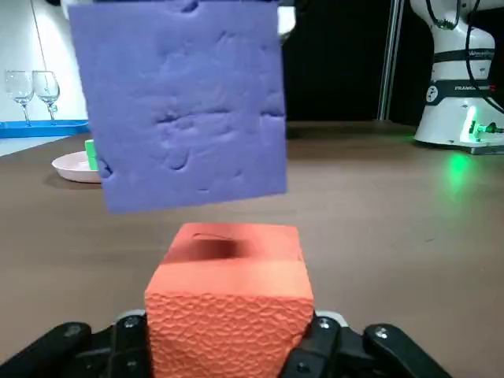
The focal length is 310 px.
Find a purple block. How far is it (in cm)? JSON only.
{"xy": [185, 102], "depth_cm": 8.6}
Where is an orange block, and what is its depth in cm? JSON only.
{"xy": [228, 303], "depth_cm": 10.5}
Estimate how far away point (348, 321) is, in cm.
17.7
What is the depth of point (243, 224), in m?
0.15
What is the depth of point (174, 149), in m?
0.09
